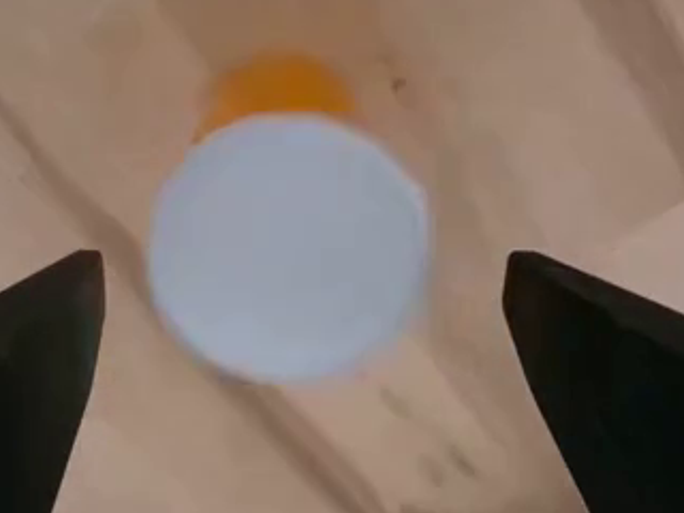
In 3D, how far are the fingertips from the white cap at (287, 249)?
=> 0.8 cm
